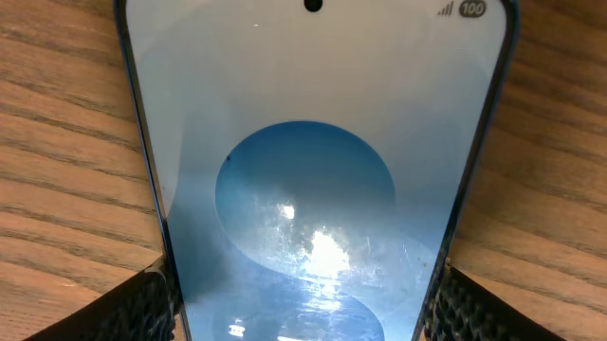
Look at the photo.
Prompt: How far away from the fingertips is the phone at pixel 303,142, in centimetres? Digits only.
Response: 4.7

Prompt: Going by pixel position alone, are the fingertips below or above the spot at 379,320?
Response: above

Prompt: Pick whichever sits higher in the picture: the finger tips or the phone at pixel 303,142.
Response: the phone at pixel 303,142

